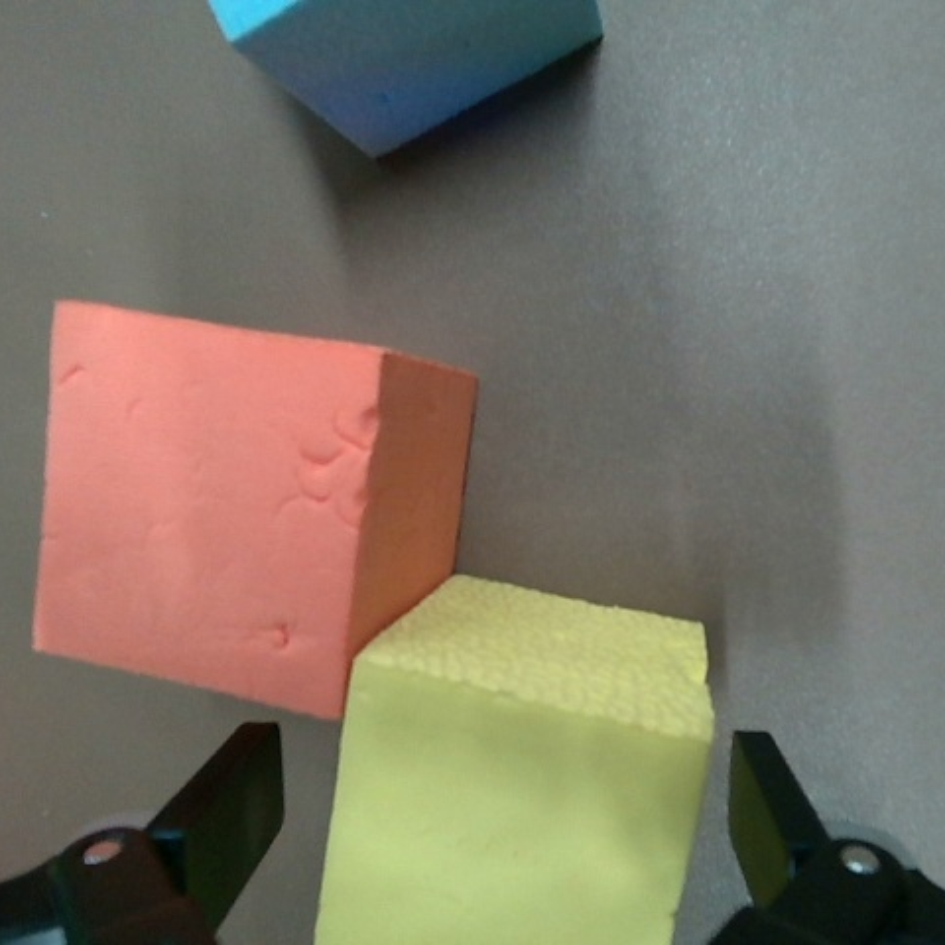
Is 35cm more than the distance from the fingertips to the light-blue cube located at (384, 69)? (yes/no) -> yes
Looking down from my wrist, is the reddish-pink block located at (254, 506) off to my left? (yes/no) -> yes
